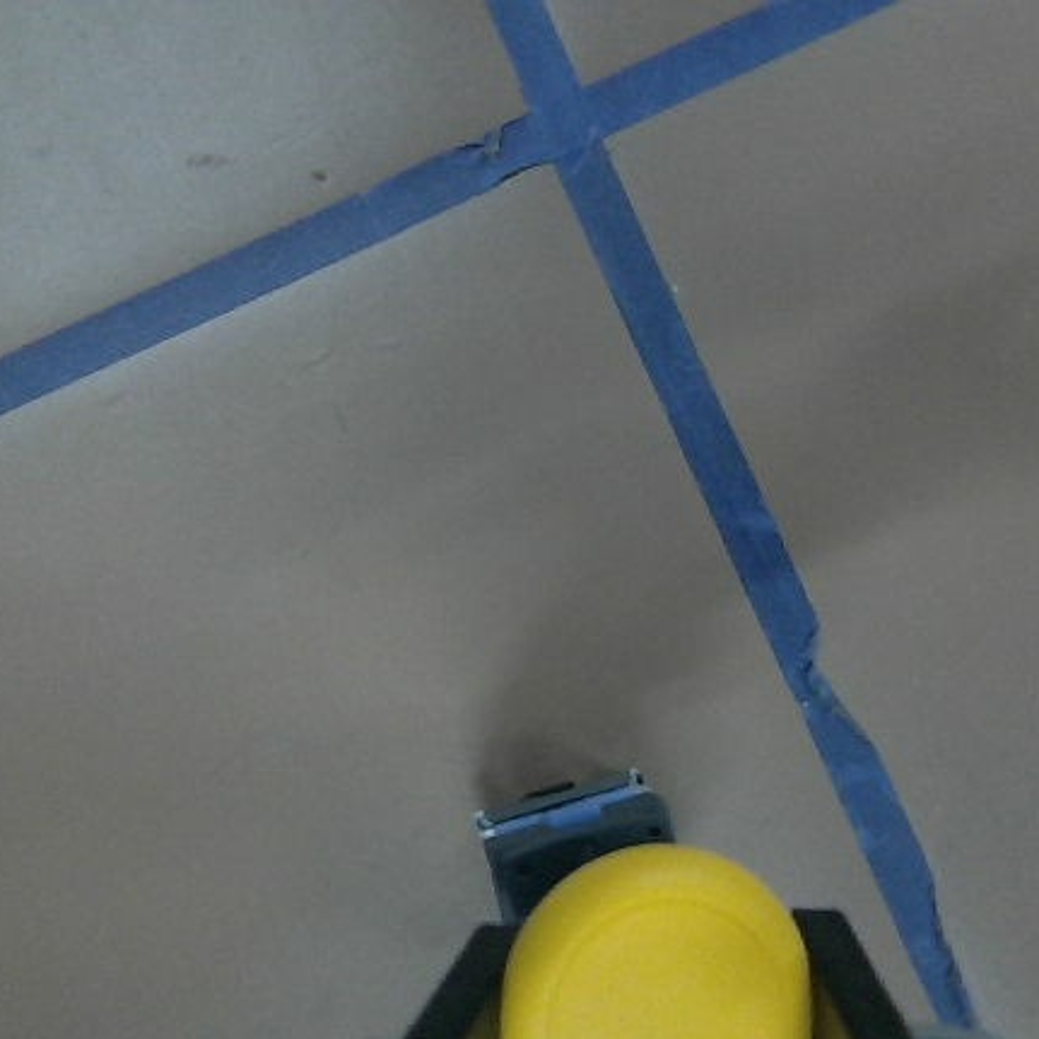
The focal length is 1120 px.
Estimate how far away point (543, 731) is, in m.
0.21
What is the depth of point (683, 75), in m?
0.21
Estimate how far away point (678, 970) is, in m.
0.14
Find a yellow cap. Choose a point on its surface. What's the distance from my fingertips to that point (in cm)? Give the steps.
Where the fingertips would meet: at (649, 982), depth ≈ 16.0 cm
Yellow cap: at (654, 987), depth ≈ 14.1 cm
Ahead = object depth - fingertip depth = 14.1 - 16.0 = -1.9 cm
Right of the fingertips ≈ -0.1 cm
Down from the fingertips ≈ -0.6 cm
Total distance = sqrt(ahead^2 + right^2 + down^2) = sqrt((-1.9)^2 + (-0.1)^2 + (-0.6)^2) = 2.0 cm
